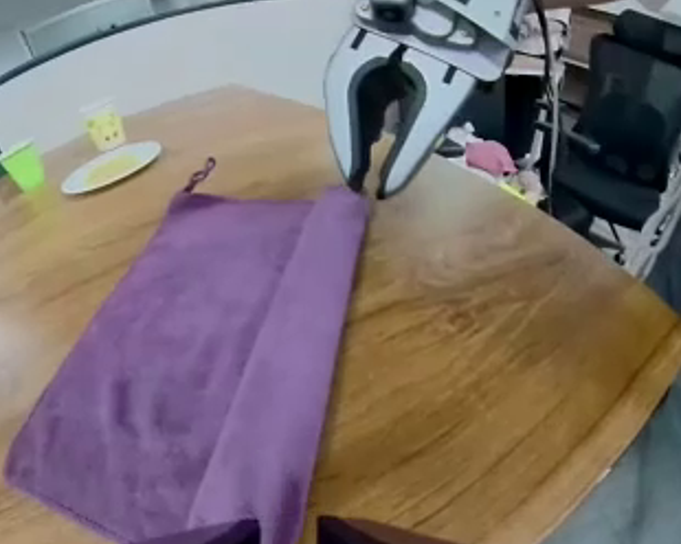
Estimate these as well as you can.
### What is the Euclidean distance between the towel near column 179, row 369 and the point at column 205, row 426?
About 42 millimetres apart.

### Is the point at column 205, row 426 less than 340 millimetres from the camera? (Y/N)
Y

### Tell me the distance from the viewpoint to the point at column 277, row 406.
145 millimetres.

### What's the z-distance of the point at column 479, row 338 from the camera?
About 187 millimetres from the camera.

### Distance between the point at column 429, row 345 and the point at column 277, row 406 please
roughly 91 millimetres

### How far into the scene is the towel near column 179, row 369, counting from the camera?
I'd estimate 165 millimetres.

### Give me the depth of the point at column 447, row 316.
Approximately 199 millimetres.

